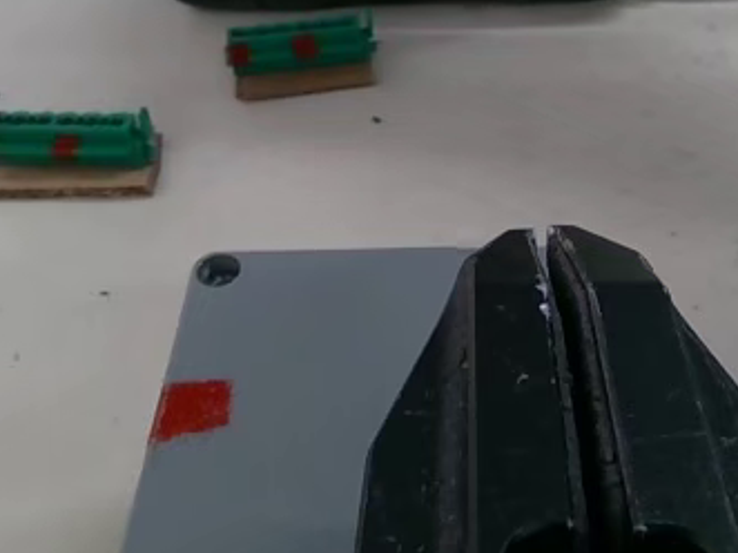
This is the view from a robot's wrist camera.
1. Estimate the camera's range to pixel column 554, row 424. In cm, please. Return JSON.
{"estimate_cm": 6.5}
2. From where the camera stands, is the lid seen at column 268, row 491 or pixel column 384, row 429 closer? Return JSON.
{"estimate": "pixel column 384, row 429"}
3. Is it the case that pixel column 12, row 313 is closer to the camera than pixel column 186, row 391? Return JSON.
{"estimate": false}
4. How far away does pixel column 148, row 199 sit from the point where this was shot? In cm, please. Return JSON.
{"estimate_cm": 25.3}
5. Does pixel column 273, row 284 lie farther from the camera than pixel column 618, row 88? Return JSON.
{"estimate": false}
